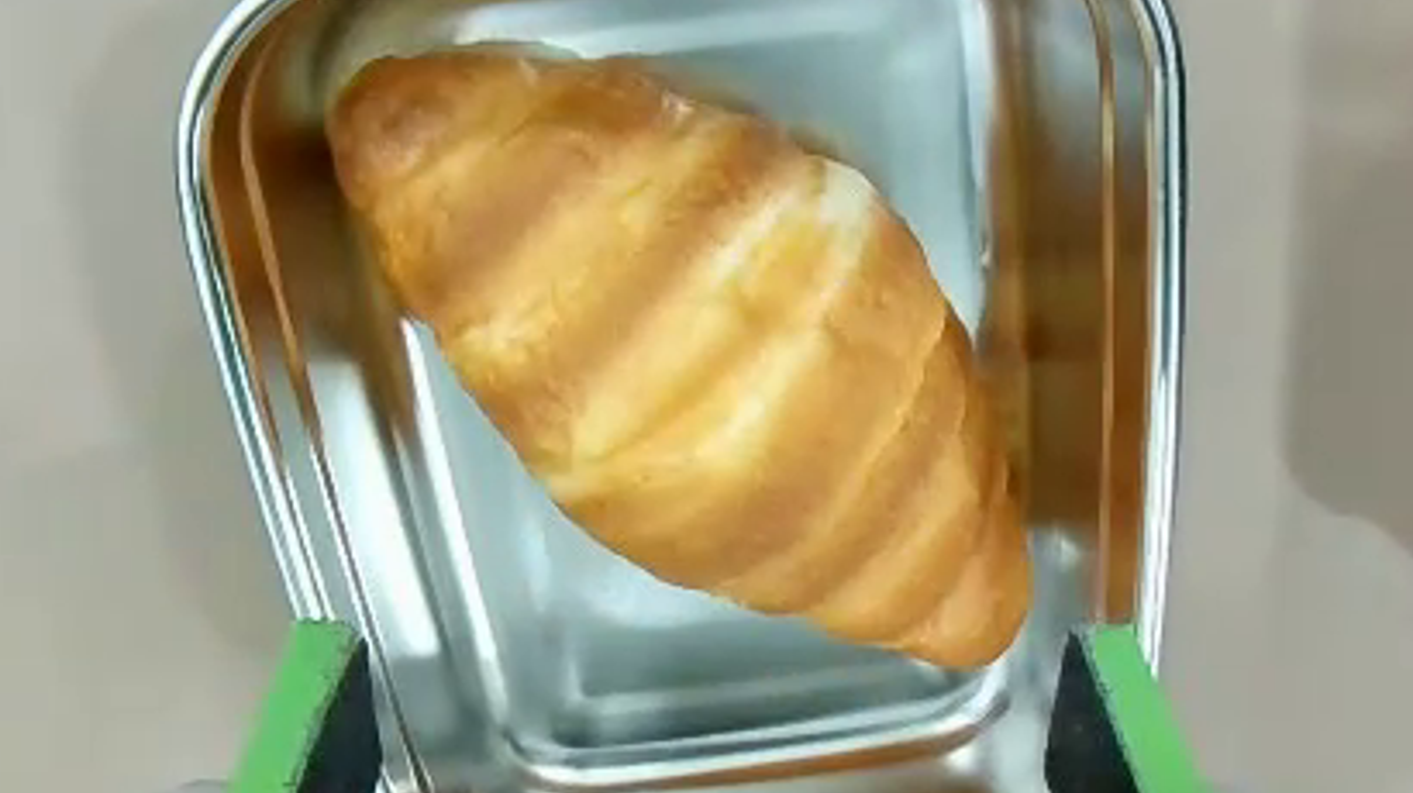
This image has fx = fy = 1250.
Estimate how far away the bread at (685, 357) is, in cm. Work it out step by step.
Real size ≈ 6.5 cm
Edge pixels: (535, 475), (882, 203)
Size in the image = √((882 − 535)² + (475 − 203)²) = 441 px
Depth = focal length × real size / size in the image = 1250 × 6.5 / 441 = 18.4 cm
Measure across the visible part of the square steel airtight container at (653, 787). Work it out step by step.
Real size ≈ 12.6 cm
Edge pixels: (259, 496), (1173, 365)
Size in the image = √((1173 − 259)² + (496 − 365)²) = 923 px
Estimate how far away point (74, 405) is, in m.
0.218
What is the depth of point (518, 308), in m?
0.173
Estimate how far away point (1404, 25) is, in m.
0.204
